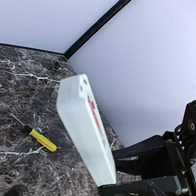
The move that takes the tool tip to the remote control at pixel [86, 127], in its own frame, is 0.2 cm to the right, 2.6 cm up and 3.3 cm forward.
